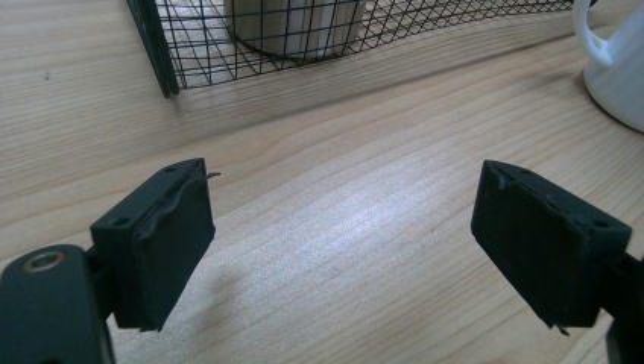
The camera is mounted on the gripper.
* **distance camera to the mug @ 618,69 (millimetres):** 207
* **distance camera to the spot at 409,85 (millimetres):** 203
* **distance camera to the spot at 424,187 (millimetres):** 163
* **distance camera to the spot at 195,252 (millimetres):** 89
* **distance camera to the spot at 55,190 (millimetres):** 135
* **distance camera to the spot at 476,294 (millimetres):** 137
